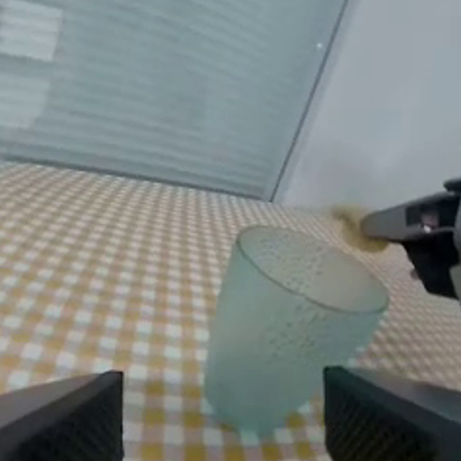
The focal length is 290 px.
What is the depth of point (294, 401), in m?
0.127
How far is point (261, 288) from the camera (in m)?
0.108
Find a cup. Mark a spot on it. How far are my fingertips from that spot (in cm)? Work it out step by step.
Where the fingertips would meet: at (239, 366), depth ≈ 11.0 cm
Cup: at (284, 329), depth ≈ 10.6 cm
Forward = object depth - fingertip depth = 10.6 - 11.0 = -0.4 cm
Right of the fingertips ≈ 1.7 cm
Down from the fingertips ≈ -1.6 cm
Straight-line distance = sqrt(forward^2 + right^2 + down^2) = sqrt((-0.4)^2 + 1.7^2 + (-1.6)^2) = 2.4 cm
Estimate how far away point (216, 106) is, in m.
0.524
